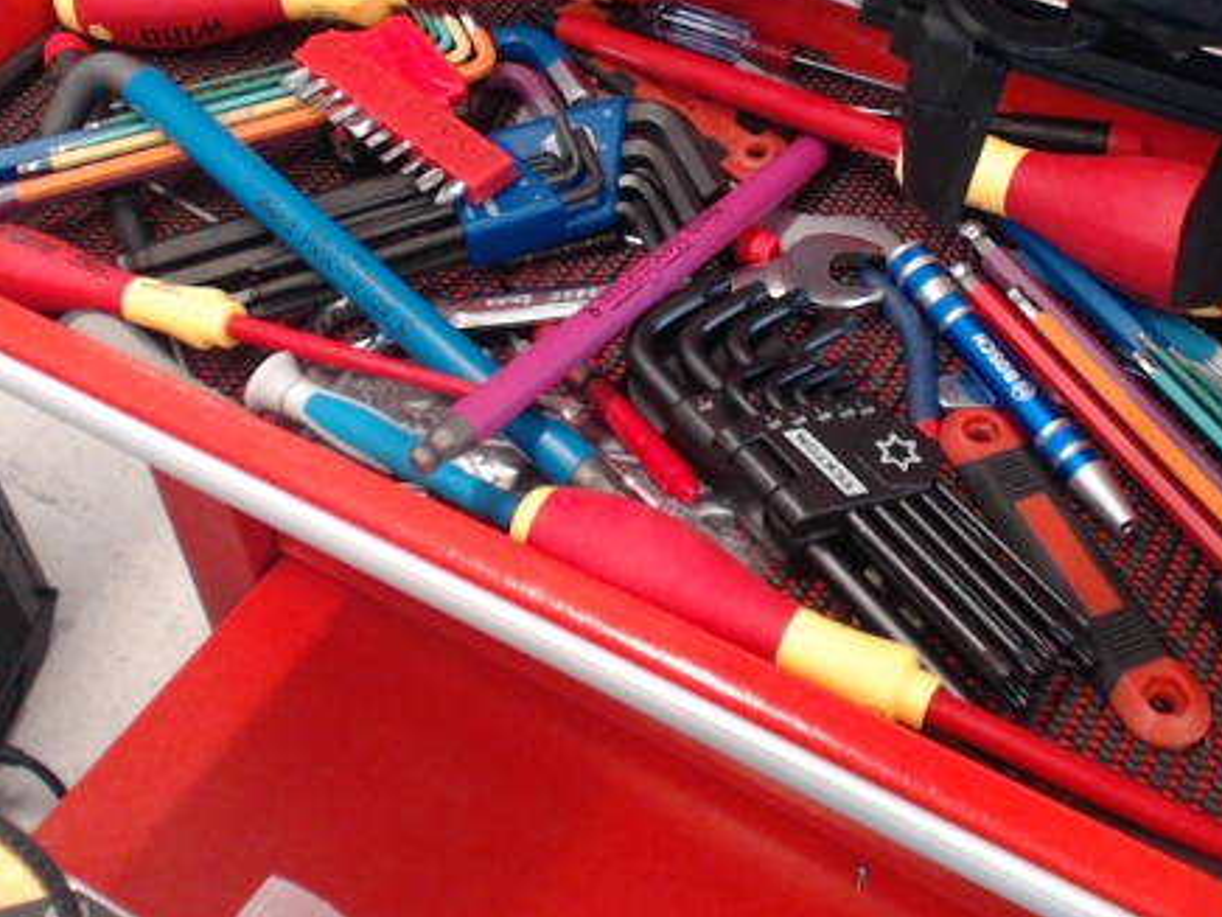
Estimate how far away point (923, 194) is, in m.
0.319
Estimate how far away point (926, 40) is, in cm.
28.8
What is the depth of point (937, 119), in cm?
30.1
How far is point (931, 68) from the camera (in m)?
0.293
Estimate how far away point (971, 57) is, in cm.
28.8
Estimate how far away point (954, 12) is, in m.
0.289
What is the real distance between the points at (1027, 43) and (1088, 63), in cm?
1.1
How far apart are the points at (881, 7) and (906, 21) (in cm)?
0.5
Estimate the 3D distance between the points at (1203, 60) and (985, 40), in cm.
3.9
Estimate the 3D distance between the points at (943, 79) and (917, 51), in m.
0.007
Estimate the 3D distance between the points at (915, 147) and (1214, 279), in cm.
6.1
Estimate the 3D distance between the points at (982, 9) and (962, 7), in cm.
0.3
